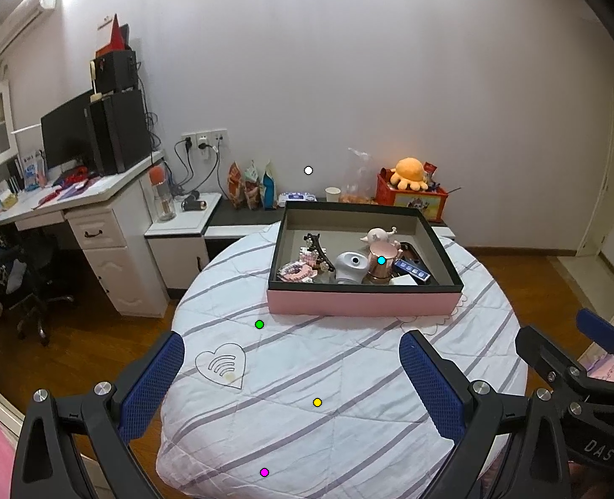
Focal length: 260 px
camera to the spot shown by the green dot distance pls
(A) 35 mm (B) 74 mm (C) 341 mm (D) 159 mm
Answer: C
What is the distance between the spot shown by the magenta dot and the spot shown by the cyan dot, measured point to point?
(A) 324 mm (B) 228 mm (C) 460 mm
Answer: A
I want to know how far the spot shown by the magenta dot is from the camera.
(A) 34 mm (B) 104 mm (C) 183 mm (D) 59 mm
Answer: C
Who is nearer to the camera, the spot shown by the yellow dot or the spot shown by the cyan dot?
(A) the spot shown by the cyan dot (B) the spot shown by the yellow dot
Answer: B
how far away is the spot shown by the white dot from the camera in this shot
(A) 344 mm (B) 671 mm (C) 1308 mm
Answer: C
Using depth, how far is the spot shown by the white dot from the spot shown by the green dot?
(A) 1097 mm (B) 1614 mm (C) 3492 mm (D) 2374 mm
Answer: A
